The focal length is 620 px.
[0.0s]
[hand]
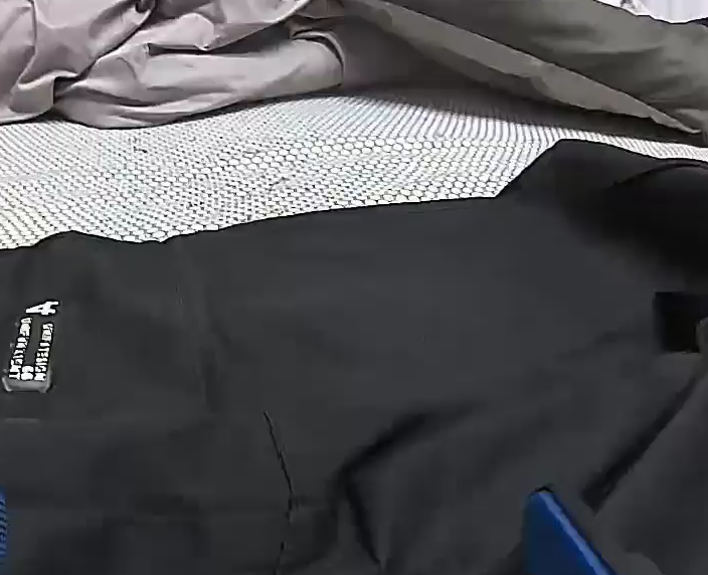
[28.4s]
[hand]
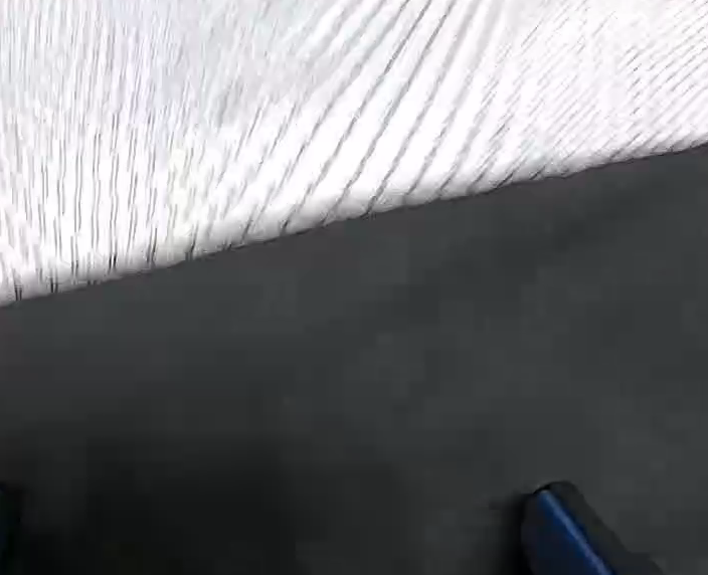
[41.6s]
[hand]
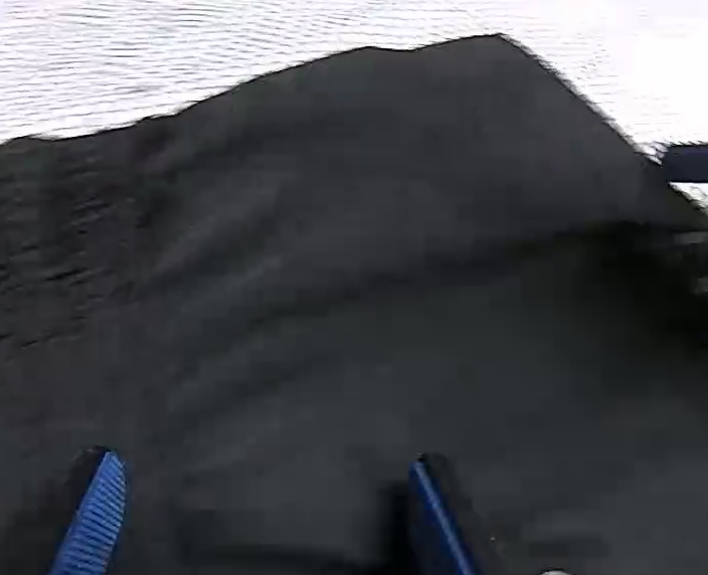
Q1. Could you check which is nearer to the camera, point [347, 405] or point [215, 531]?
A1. Point [215, 531].

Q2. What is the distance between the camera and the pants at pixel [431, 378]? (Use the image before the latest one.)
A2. Roughly 135 millimeters.

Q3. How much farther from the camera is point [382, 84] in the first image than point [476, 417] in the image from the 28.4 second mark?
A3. 674 millimeters.

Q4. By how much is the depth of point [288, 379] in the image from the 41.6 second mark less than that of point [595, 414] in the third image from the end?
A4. 111 millimeters.

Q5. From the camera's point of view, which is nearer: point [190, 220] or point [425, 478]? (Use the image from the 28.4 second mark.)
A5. Point [425, 478].

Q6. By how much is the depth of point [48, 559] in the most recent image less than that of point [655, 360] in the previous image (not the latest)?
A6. 68 millimeters.

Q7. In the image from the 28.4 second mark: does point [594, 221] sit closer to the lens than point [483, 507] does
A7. No.

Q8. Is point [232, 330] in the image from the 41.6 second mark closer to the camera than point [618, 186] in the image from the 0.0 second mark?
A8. Yes.

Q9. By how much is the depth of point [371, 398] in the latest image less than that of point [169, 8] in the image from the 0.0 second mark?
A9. 578 millimeters.

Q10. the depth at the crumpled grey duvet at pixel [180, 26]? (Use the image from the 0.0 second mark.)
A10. Roughly 730 millimeters.

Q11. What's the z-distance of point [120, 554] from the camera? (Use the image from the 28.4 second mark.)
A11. Roughly 107 millimeters.

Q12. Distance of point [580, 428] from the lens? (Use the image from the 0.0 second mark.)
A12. Roughly 249 millimeters.

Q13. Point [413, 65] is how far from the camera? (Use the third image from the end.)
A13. Roughly 794 millimeters.

